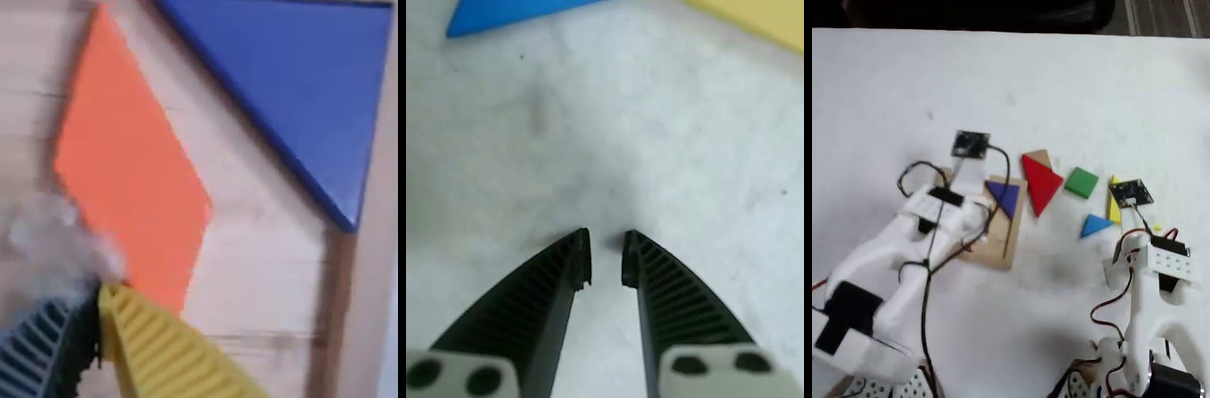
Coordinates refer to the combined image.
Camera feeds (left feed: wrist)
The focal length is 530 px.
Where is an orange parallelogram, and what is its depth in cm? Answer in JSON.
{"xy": [130, 190], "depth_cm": 11.6}
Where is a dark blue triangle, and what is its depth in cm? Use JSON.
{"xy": [287, 80], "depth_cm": 11.0}
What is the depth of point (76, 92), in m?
0.111
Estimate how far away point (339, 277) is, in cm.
12.3
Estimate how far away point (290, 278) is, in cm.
12.4
